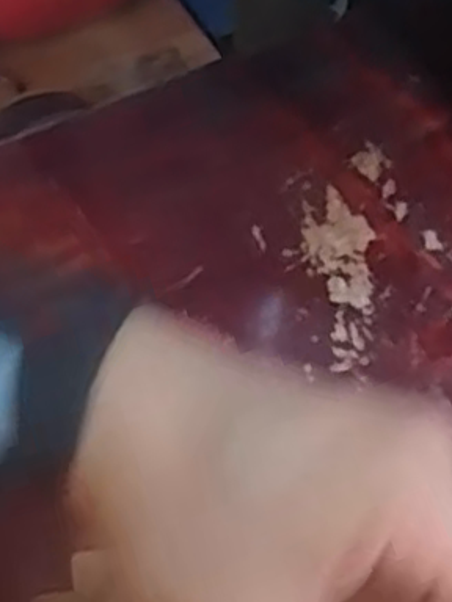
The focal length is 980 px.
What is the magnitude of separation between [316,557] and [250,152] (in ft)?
1.034

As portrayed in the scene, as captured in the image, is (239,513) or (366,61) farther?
(366,61)

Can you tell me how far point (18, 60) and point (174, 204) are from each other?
0.476 meters

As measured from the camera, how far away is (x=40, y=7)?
78.7 centimetres

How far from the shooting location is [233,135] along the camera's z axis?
1.612 ft

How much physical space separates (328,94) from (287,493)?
0.347m

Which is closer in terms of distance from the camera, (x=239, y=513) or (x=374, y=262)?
(x=239, y=513)

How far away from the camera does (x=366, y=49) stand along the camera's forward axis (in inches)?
20.84

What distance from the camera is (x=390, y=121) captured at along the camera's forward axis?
50.6 centimetres

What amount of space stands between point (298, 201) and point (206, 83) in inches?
3.84

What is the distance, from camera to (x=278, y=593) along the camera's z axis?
0.654 ft

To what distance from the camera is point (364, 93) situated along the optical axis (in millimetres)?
513

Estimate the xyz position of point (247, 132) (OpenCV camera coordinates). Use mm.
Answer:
(11, -86, 494)

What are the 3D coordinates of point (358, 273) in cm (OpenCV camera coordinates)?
(6.1, -1.3, 45.2)

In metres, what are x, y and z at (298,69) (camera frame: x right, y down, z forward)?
(0.040, -0.125, 0.519)

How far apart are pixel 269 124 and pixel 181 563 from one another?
1.087ft

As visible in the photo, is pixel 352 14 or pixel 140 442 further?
pixel 352 14

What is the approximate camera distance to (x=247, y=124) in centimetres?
49.8

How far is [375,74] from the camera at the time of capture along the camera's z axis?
1.711ft

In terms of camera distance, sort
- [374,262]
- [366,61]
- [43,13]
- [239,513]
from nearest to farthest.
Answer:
[239,513]
[374,262]
[366,61]
[43,13]

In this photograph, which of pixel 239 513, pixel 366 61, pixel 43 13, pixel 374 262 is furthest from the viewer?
pixel 43 13

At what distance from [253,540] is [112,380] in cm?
4.5

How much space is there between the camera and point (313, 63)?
52.1 centimetres
